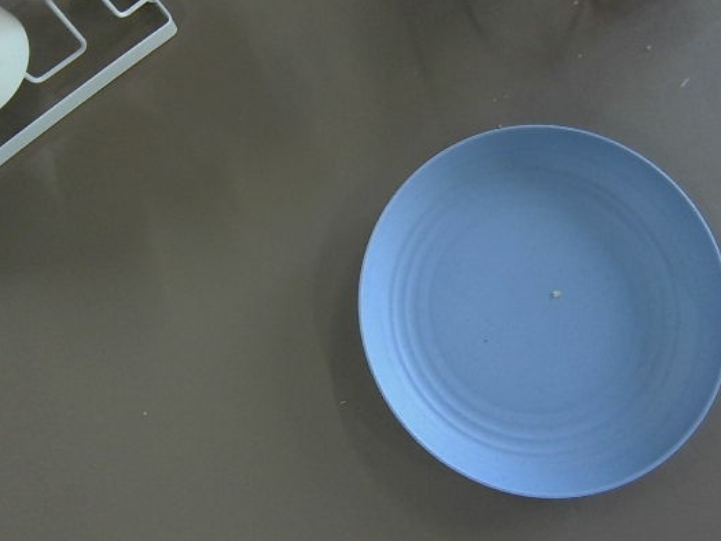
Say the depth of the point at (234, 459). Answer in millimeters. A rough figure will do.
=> Approximately 397 mm.
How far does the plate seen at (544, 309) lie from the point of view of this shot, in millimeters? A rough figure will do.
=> Approximately 410 mm.
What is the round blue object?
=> A plate or shallow bowl
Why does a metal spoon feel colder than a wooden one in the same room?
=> Metal conducts heat away from your hand faster than wood does.
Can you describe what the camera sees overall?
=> A round blue dish with faint rings rests on a dull grey-brown surface, with a tiny pale crumb inside it. In the top left corner there is part of a white wire rack or frame next to a rounded white object. A few small specks are scattered over the surface.
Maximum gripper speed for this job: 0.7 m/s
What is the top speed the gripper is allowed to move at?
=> 0.7 m/s
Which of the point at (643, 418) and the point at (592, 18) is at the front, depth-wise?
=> The point at (643, 418).
